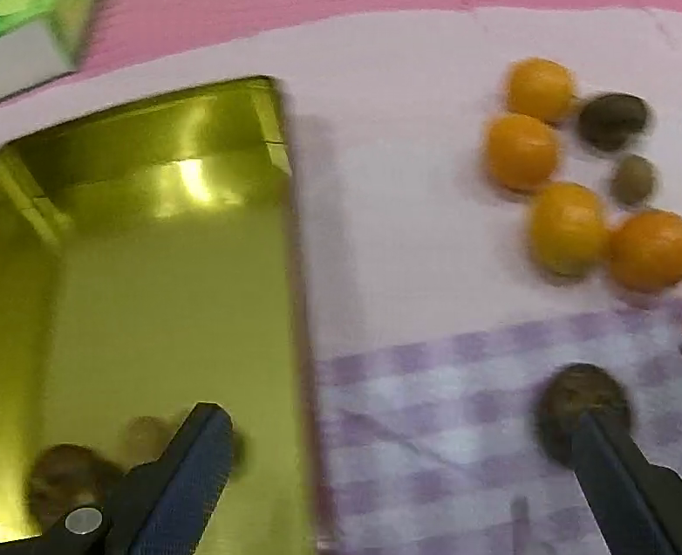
[request] Along the viewing direction, how far away is the spot at pixel (x=428, y=490) (cm)? Roughly is fine.
[reply] 19
[request] Quick one: depth of the spot at pixel (x=95, y=456) (cm)? Roughly is fine.
[reply] 19
[request] What is the distance between the camera and the spot at pixel (x=532, y=45) (cm)? Roughly is fine.
[reply] 31
[request] How far does the camera sit from the spot at pixel (x=155, y=538) (cm)? Roughly is fine.
[reply] 8
[request] In this image, which is closer: the spot at pixel (x=581, y=169) or the spot at pixel (x=564, y=529)?
[reply] spot at pixel (x=564, y=529)
[request] Find the distance between the spot at pixel (x=398, y=224) and the camera. Use cm. Roughly is fine.
[reply] 25
